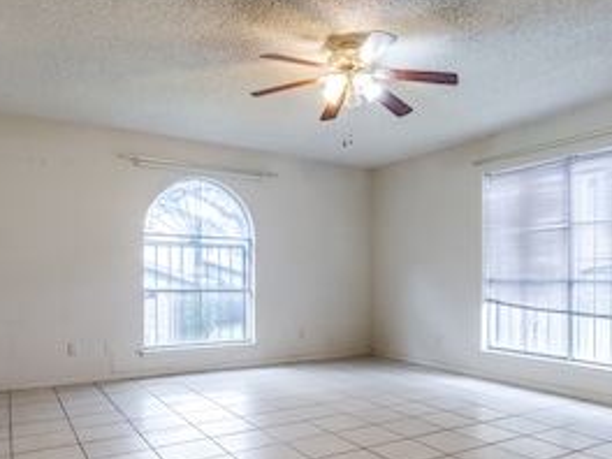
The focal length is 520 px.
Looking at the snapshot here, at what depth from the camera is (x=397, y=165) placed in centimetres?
670

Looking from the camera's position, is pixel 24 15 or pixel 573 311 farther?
pixel 573 311

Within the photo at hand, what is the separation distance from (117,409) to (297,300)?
2767 millimetres

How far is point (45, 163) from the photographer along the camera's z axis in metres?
5.15

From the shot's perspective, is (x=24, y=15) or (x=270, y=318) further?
(x=270, y=318)

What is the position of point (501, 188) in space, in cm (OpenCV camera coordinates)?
(204, -38, 532)

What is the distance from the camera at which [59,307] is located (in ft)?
16.7

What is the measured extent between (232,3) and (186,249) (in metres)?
3.39

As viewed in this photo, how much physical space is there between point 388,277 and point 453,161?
1.74 meters

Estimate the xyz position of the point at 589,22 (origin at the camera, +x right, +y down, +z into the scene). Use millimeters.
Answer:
(1676, -1187, 3092)

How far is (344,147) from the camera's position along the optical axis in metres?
5.96

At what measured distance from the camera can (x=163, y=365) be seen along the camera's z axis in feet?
18.1

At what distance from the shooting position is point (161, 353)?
5.53m

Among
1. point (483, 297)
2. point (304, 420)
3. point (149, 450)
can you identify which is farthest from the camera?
point (483, 297)

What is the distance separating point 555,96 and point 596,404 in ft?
8.45

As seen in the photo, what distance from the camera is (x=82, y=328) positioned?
5182 millimetres

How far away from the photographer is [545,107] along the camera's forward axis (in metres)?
4.56

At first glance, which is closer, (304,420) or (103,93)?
(304,420)

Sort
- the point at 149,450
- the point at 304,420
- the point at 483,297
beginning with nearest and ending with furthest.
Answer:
1. the point at 149,450
2. the point at 304,420
3. the point at 483,297

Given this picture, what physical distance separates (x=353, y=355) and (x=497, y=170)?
119 inches

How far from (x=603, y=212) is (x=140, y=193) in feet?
14.5

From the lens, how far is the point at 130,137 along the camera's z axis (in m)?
5.54

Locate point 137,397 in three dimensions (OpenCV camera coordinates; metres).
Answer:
(-1.45, 1.51, 4.55)
